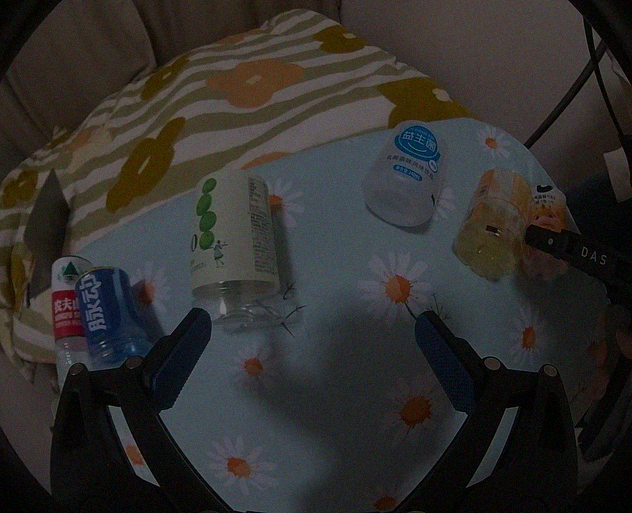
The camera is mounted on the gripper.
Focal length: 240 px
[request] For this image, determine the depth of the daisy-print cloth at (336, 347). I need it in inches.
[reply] 6.7in
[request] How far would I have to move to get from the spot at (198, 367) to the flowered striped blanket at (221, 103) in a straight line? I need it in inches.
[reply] 24.4in
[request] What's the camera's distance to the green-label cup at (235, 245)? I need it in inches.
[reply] 5.6in
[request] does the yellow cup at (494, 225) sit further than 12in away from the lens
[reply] nope
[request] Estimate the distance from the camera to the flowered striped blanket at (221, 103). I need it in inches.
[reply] 21.2in
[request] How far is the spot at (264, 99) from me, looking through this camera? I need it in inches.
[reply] 22.1in
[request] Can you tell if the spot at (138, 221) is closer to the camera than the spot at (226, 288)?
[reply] nope
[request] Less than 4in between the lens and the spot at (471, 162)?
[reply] nope
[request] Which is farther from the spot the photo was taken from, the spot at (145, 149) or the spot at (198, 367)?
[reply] the spot at (145, 149)
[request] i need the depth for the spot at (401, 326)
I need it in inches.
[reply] 6.8in
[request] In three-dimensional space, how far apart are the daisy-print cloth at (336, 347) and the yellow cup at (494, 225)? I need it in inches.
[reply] 5.9in
